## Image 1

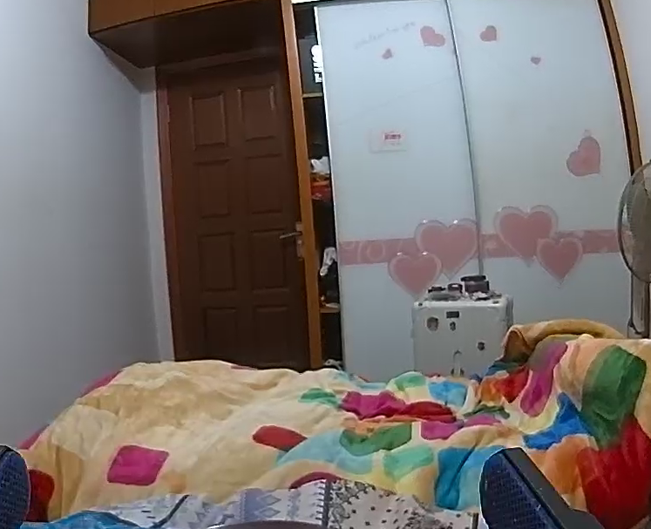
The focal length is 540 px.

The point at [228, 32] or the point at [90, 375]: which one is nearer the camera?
point at [90, 375]
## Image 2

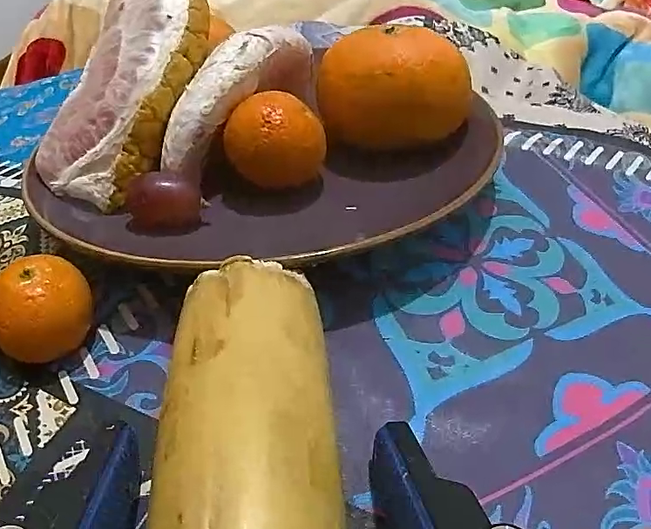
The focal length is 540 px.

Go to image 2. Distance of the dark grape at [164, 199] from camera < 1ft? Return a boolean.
true
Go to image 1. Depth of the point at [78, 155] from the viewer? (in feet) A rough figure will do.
8
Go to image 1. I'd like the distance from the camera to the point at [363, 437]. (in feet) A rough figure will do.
3
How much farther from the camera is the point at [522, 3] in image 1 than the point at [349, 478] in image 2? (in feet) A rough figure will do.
7
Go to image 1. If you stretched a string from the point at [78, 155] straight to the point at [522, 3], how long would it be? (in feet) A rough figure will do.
7
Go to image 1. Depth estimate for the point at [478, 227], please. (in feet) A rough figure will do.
7
